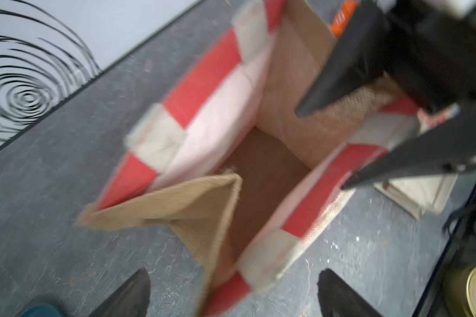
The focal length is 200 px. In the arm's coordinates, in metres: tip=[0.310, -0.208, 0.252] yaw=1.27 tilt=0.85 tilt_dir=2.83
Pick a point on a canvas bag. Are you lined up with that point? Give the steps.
Canvas bag: pixel (220, 99)
Going straight down, the gripper lands at: (233, 256)
Error right in the picture ≈ -0.013 m
Error up in the picture ≈ 0.137 m
Picture right, in the arm's axes = (cos(yaw), sin(yaw)) = (cos(1.27), sin(1.27)) = (0.296, 0.955)
Picture up, in the arm's axes = (-sin(yaw), cos(yaw)) = (-0.955, 0.296)
Move = error right × picture right + error up × picture up = -0.013 × (0.296, 0.955) + 0.137 × (-0.955, 0.296) = (-0.135, 0.028) m
Goal = tip + move = (0.310, -0.208) + (-0.135, 0.028) = (0.175, -0.180) m
Distance to move = √((-0.135)² + 0.028²) = 0.138 m
Lined up (within 0.02 m)? 0.138 ≥ 0.02, so no
